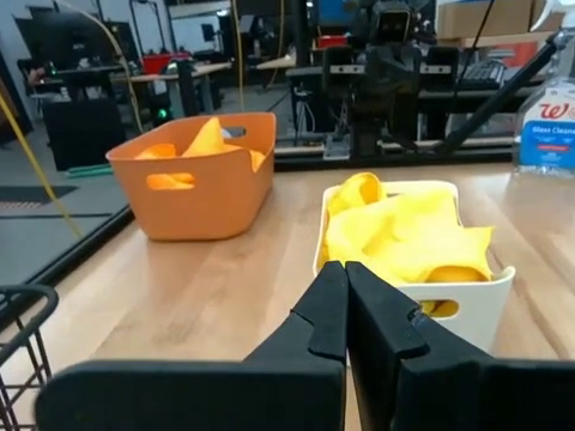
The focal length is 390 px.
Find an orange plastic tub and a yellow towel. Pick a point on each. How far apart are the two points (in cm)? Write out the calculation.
Orange plastic tub: at (206, 210), depth ≈ 48.2 cm
Yellow towel: at (398, 232), depth ≈ 34.5 cm
Offset in the image plane ≈ 20.7 cm
Depth offset = 48.2 - 34.5 = 13.7 cm
Distance = √(offset in the image plane² + depth offset²) = √(20.7² + 13.7²) = 24.8 cm
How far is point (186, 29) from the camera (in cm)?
466.6
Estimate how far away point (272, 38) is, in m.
4.678
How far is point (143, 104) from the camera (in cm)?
454.2
